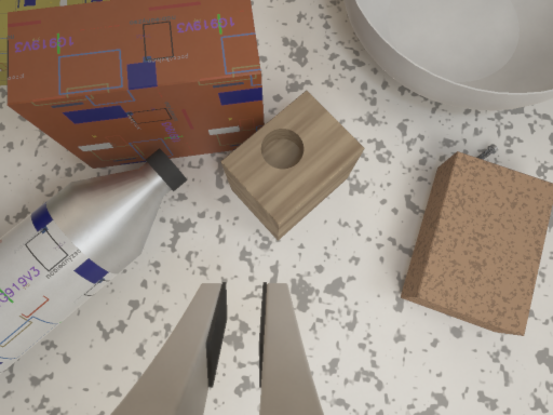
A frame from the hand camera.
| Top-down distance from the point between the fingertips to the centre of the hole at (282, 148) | 96mm |
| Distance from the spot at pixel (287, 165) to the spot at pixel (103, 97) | 120mm |
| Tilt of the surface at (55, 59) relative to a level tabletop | 0 deg |
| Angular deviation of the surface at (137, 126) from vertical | 0 deg |
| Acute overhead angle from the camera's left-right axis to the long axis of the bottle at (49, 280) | 42 deg |
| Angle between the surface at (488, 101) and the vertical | 5 deg |
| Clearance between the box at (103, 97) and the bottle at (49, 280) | 5mm |
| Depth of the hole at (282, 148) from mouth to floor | 17mm |
